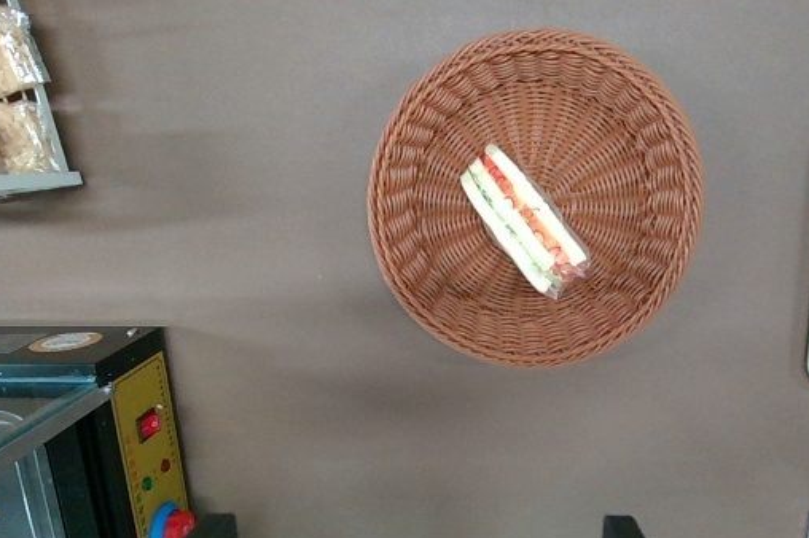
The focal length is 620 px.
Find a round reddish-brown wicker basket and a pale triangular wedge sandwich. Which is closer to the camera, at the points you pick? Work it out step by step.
Round reddish-brown wicker basket: at (437, 277), depth: about 60.4 cm
Pale triangular wedge sandwich: at (524, 225), depth: about 51.2 cm
Depths: 51.2 < 60.4
Closer to the camera: pale triangular wedge sandwich
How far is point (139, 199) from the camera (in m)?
0.61
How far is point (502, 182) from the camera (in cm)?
53.7
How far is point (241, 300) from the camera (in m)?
0.64
